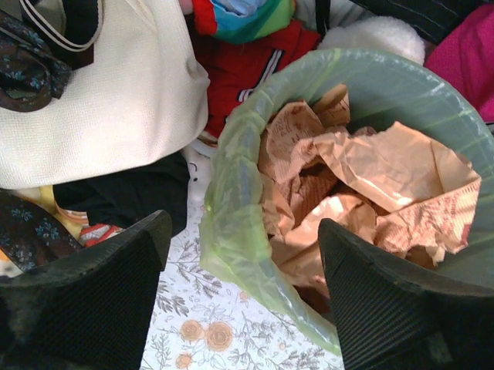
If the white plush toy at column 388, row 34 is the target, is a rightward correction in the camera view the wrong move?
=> no
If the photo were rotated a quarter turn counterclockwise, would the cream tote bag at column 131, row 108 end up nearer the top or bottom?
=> bottom
